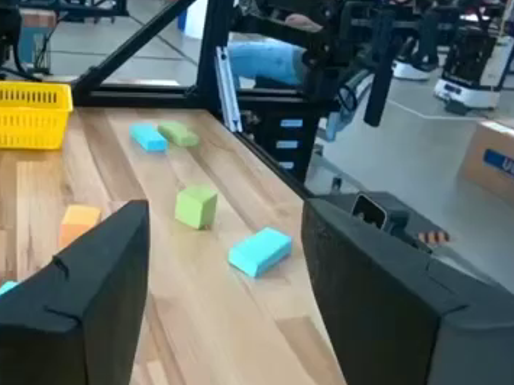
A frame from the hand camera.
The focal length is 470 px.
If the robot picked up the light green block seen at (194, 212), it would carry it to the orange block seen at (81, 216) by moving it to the left in the frame.
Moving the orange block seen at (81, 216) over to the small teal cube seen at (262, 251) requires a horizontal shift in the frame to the right.
